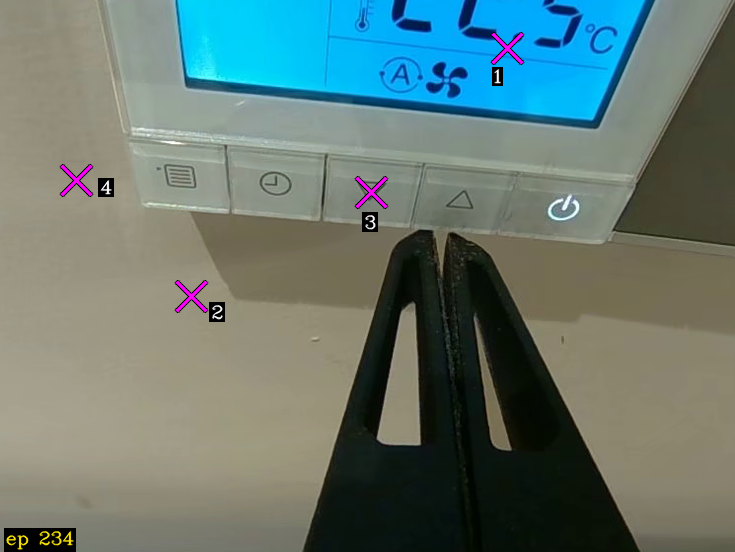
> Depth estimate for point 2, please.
16.2 centimeters
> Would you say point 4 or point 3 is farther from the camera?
point 4
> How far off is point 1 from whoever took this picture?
9.3 centimeters
